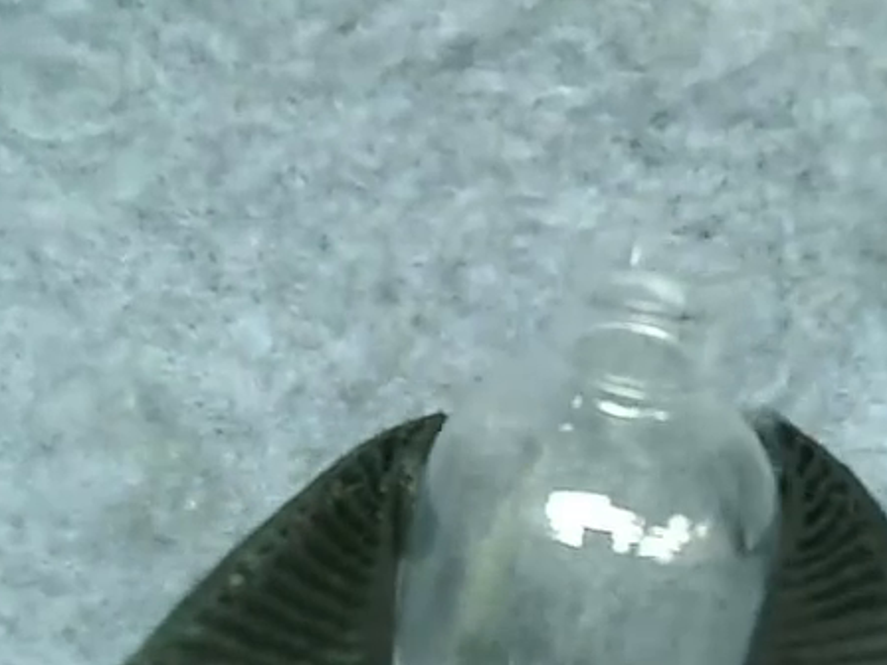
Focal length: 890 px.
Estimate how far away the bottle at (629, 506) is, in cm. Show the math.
Real size: about 4.1 cm
Edge pixels: (419, 492), (776, 516)
Size in pixels = sqrt((776 - 419)^2 + (516 - 492)^2) = 358 px
Depth = focal length * real size / size in pixels = 890 * 4.1 / 358 = 10.2 cm
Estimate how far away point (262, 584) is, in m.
0.09
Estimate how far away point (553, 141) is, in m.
0.11
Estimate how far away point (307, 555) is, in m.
0.09
